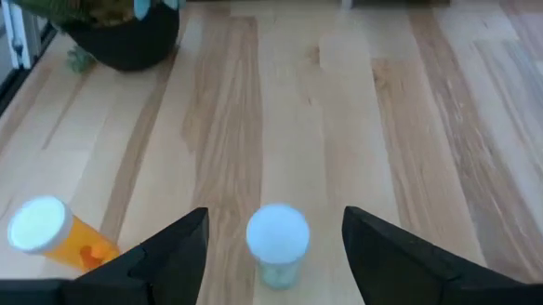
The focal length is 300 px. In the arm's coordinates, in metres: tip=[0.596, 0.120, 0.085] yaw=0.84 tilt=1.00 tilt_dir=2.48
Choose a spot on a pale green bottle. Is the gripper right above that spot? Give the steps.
Pale green bottle: at (277, 244)
Spot straight below the gripper: (280, 238)
Error right in the picture ~ -0.002 m
Error up in the picture ~ -0.003 m
Picture right, in the arm's axes = (cos(yaw), sin(yaw)) = (cos(0.84), sin(0.84)) = (0.667, 0.745)
Picture up, in the arm's axes = (-sin(yaw), cos(yaw)) = (-0.745, 0.667)
Move = error right * picture right + error up * picture up = -0.002 * (0.667, 0.745) + (-0.003) * (-0.745, 0.667) = (0.001, -0.003) m
Target = tip + move = (0.596, 0.120) + (0.001, -0.003) = (0.597, 0.117) m
Distance to move = sqrt(0.001**2 + (-0.003)**2) = 0.003 m
Lined up (within 0.02 m)? 0.003 < 0.02, so yes
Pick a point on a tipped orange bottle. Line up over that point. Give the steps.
Tipped orange bottle: at (54, 235)
Spot straight below the gripper: (280, 238)
Error right in the picture ~ -0.100 m
Error up in the picture ~ 0.005 m
Picture right, in the arm's axes = (cos(yaw), sin(yaw)) = (cos(0.84), sin(0.84)) = (0.667, 0.745)
Picture up, in the arm's axes = (-sin(yaw), cos(yaw)) = (-0.745, 0.667)
Move = error right * picture right + error up * picture up = -0.100 * (0.667, 0.745) + 0.005 * (-0.745, 0.667) = (-0.070, -0.071) m
Target = tip + move = (0.596, 0.120) + (-0.070, -0.071) = (0.526, 0.049) m
Distance to move = sqrt((-0.070)**2 + (-0.071)**2) = 0.100 m
Already lined up (within 0.02 m)? 0.100 >= 0.02, so no
